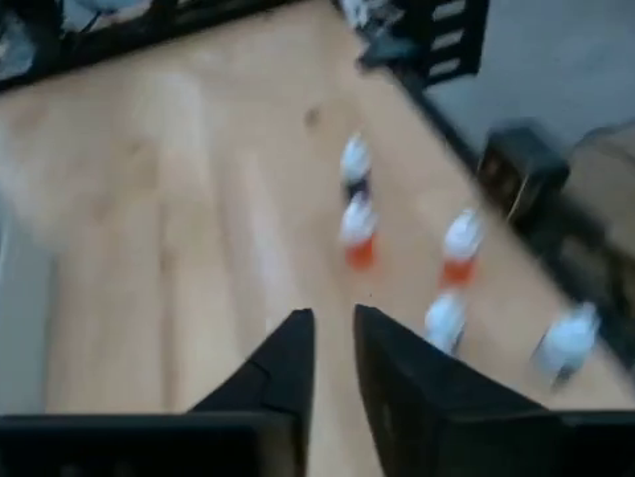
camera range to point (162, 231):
12.8 in.
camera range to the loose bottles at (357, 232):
10.1 in.
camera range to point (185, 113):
17.1 in.
